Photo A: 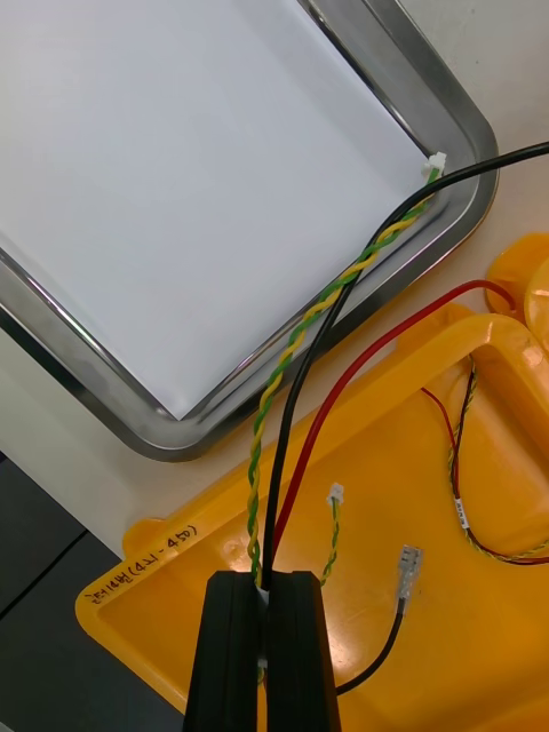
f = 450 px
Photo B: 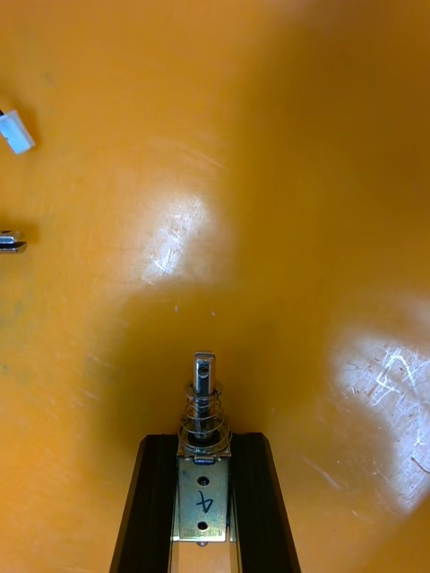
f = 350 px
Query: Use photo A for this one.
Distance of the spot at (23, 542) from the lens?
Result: 65.3 centimeters
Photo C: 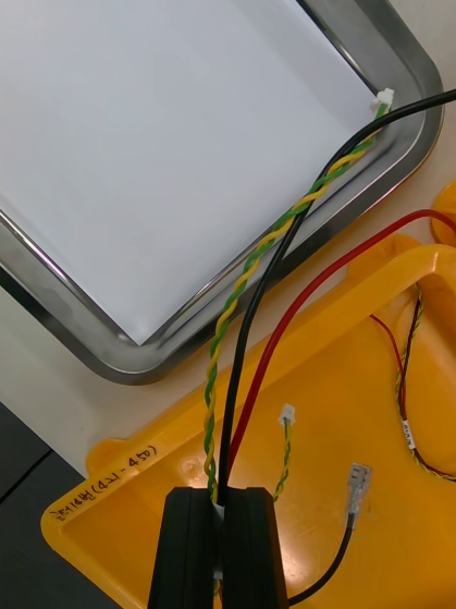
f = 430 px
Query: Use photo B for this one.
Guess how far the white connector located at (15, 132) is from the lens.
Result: 7.8 centimeters
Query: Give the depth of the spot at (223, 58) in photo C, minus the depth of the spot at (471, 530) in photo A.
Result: -7.0 centimeters
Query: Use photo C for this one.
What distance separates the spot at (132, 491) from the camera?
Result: 34.1 centimeters
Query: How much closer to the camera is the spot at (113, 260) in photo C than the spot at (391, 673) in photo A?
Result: 7.7 centimeters
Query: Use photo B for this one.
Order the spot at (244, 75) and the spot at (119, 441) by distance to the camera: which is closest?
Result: the spot at (244, 75)
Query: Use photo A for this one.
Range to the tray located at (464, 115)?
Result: 20.4 centimeters
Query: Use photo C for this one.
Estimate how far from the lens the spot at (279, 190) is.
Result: 25.7 centimeters
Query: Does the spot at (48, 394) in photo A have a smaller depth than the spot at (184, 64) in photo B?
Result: no
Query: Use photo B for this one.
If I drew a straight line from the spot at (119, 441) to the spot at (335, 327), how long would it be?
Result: 7.1 centimeters
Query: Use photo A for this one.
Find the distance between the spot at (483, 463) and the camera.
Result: 29.3 centimeters
